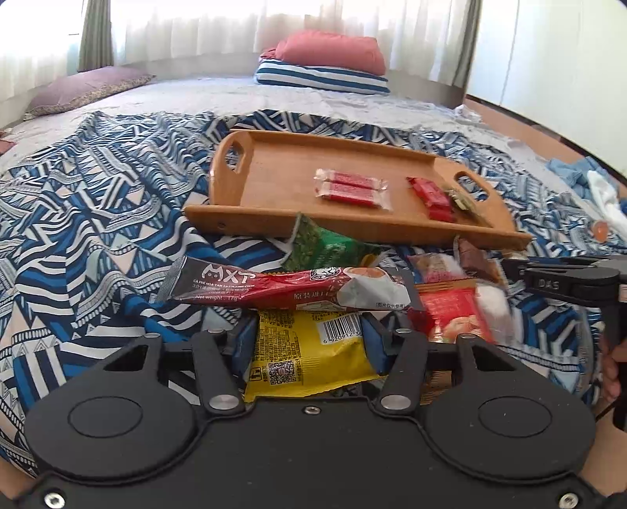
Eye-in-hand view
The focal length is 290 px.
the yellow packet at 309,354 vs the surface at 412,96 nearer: yellow packet at 309,354
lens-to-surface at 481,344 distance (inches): 3.3
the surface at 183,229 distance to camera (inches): 8.5
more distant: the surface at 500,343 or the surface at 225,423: surface at 500,343
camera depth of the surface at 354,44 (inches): 46.7
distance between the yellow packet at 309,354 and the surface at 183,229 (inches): 5.8
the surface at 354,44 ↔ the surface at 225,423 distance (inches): 61.2
